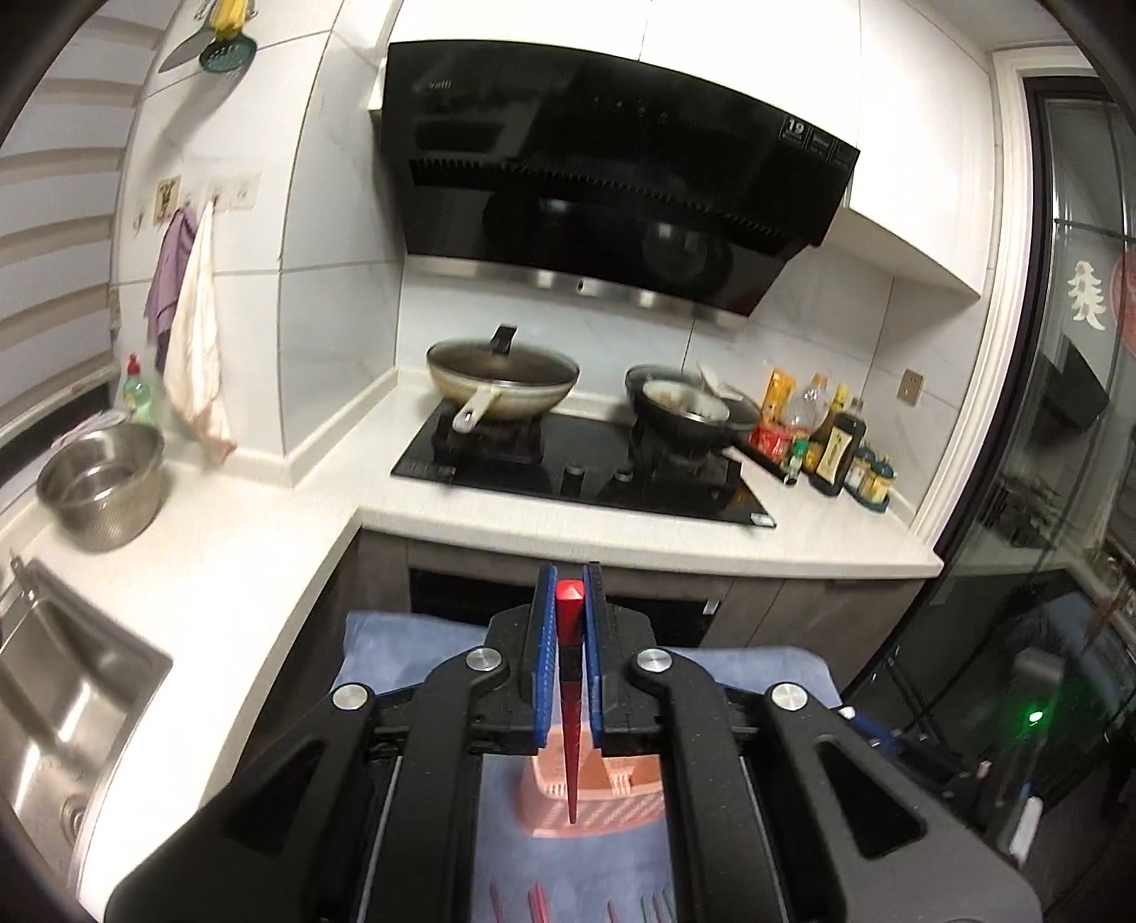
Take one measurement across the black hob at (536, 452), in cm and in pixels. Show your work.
Actual size ≈ 71.5 cm
Endpoints: (415, 437), (741, 479)
Size in pixels = √((741 − 415)² + (479 − 437)²) = 329 px
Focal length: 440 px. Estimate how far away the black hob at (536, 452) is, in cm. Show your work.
Distance = focal length × actual size ÷ size in pixels = 440 × 71.5 ÷ 329 = 95.6 cm
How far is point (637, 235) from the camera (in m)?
0.878
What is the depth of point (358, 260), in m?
0.744
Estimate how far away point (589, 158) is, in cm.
64.8
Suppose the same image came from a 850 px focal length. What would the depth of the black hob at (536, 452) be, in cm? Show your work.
Distance = focal length × actual size ÷ size in pixels = 850 × 71.5 ÷ 329 = 184.7 cm
